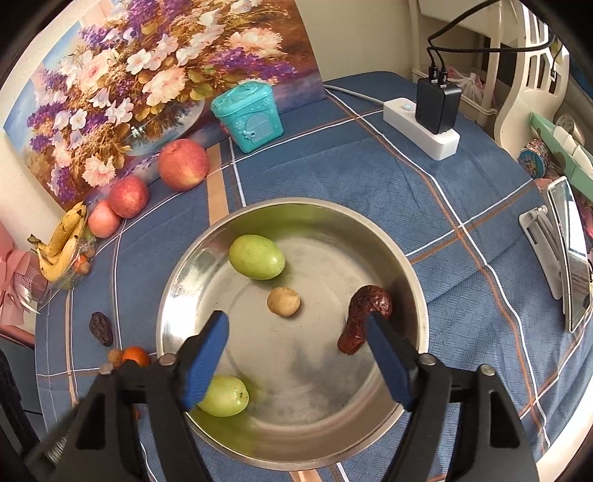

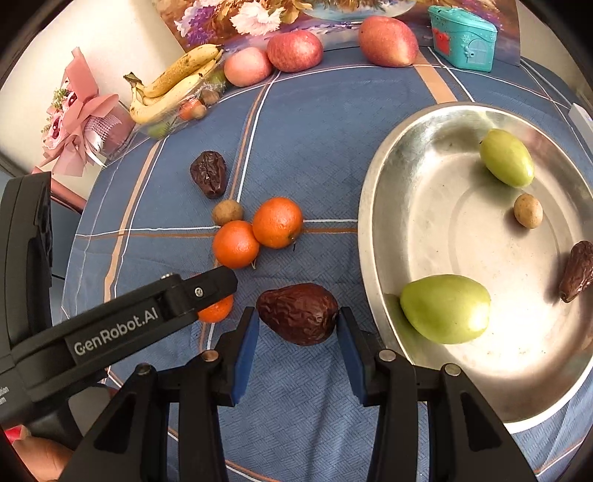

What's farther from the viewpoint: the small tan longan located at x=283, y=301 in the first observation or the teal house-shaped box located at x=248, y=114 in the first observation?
teal house-shaped box
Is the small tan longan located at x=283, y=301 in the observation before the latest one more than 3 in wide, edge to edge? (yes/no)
No.
